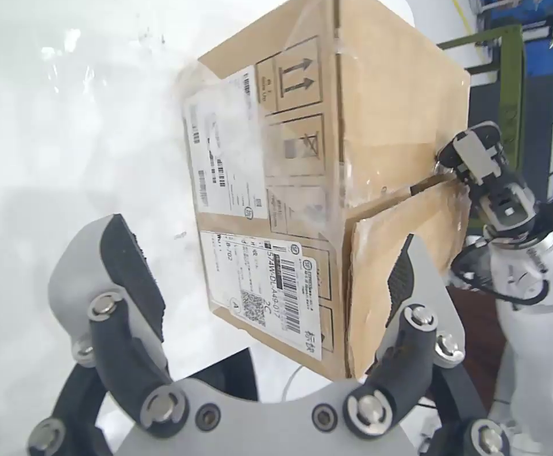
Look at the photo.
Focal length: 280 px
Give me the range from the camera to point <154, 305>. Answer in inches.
3.8
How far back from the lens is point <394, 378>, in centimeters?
6.4
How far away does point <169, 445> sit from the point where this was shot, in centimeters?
5.2
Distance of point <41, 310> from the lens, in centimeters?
18.6
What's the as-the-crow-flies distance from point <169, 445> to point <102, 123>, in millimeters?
223
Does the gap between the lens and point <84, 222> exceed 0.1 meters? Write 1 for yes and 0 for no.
1
